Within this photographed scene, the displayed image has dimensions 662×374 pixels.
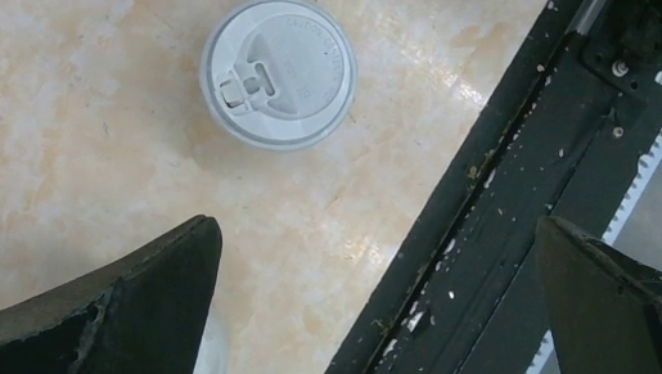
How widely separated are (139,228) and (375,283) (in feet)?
0.593

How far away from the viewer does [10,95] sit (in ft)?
1.279

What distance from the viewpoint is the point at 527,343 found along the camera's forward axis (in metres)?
0.457

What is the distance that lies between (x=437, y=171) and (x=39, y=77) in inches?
11.62

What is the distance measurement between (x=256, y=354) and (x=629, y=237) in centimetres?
32.5

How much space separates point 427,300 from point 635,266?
1.155 ft

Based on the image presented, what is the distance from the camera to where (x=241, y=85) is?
1.017 ft

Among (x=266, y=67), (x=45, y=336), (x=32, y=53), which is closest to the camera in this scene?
(x=45, y=336)

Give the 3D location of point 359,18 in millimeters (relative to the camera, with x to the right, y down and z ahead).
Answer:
(22, -129, 418)

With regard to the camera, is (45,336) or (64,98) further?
(64,98)

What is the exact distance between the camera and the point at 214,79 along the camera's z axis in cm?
30.4

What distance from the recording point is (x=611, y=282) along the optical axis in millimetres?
98

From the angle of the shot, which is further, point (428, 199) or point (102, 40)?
point (428, 199)

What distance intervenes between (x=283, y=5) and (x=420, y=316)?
266mm

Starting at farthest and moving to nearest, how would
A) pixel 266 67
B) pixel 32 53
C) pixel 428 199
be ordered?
pixel 428 199 > pixel 32 53 > pixel 266 67

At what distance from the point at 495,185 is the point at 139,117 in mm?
277

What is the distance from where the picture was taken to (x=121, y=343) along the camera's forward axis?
97mm

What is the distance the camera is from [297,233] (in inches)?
16.83

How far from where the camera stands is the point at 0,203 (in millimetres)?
396

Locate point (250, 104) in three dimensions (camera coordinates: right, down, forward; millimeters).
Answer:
(-44, -46, 311)

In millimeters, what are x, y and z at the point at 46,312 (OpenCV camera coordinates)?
(-42, 19, 87)

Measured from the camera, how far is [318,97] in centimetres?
31.8

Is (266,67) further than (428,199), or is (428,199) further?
(428,199)
